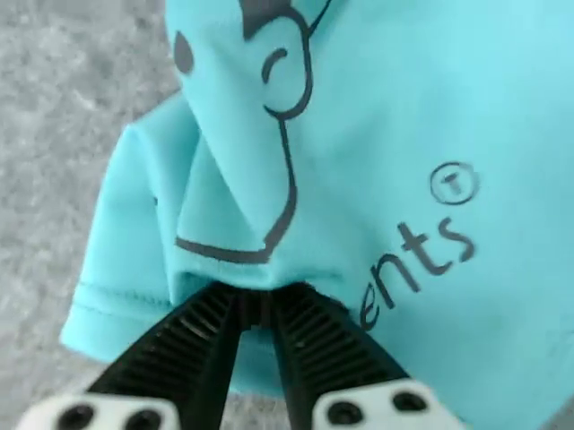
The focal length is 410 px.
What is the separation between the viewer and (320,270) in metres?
0.121

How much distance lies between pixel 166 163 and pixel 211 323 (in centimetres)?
5.1

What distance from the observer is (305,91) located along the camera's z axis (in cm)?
12.7

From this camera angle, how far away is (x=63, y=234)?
0.148 metres

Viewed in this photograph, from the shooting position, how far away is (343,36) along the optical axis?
0.425ft

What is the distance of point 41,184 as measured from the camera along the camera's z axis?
0.486 feet

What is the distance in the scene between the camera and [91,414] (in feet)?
0.237

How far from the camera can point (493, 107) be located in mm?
132

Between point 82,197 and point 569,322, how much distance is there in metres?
0.169

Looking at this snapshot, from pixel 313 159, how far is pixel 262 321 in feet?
0.171

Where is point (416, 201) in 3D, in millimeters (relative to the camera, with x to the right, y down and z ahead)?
(46, -3, 134)

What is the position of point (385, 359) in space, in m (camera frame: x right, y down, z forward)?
(0.024, 0.033, 0.089)

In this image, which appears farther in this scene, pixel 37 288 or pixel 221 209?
pixel 37 288

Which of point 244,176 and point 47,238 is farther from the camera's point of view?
point 47,238

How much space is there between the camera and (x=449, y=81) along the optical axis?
13.3cm

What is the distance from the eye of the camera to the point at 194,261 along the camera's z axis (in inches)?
4.66

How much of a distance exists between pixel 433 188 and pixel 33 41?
0.491 feet

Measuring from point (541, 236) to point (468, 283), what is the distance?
0.089ft

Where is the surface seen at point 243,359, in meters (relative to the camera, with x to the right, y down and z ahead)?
(-0.010, 0.048, 0.131)

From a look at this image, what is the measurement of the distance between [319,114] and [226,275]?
0.058m
